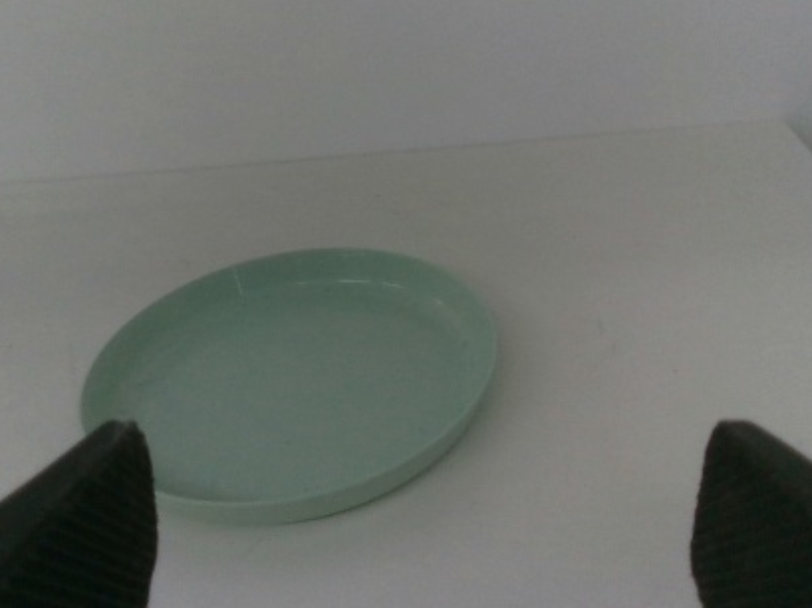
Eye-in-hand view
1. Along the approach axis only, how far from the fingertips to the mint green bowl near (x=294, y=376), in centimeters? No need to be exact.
27 centimeters
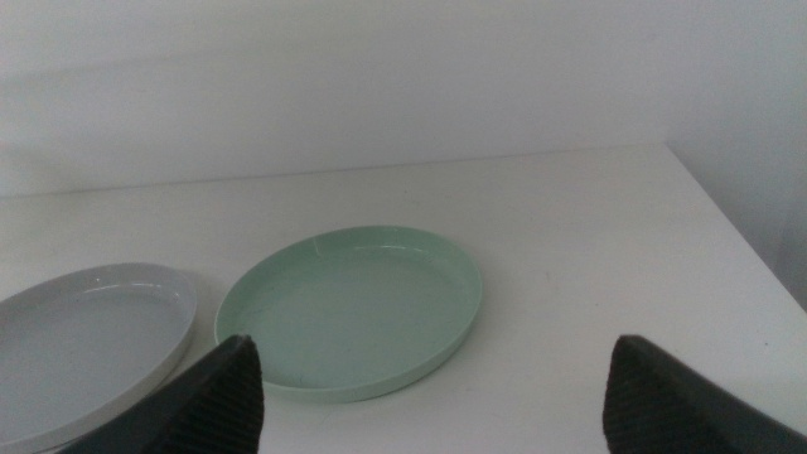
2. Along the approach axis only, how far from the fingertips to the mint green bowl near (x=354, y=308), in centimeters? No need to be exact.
26 centimeters
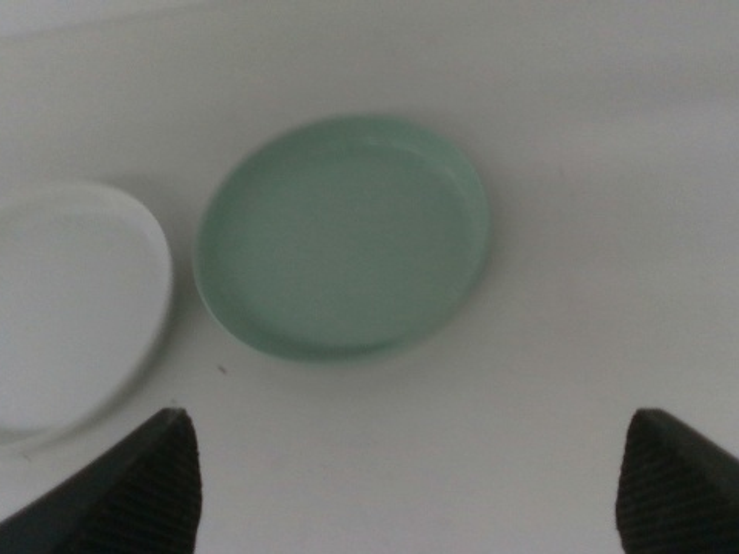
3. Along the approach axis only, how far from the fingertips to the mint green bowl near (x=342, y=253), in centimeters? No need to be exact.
31 centimeters
